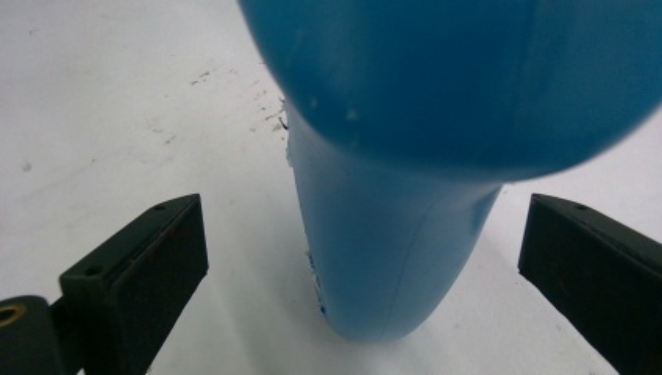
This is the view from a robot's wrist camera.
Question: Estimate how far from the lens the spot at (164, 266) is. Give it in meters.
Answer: 0.072

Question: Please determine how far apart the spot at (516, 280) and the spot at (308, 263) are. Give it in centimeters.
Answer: 10.2

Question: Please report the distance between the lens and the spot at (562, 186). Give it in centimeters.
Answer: 18.9

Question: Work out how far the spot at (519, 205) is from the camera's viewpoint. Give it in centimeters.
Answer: 18.4

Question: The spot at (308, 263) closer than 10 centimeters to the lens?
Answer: Nope

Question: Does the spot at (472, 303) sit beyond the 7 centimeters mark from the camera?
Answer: Yep

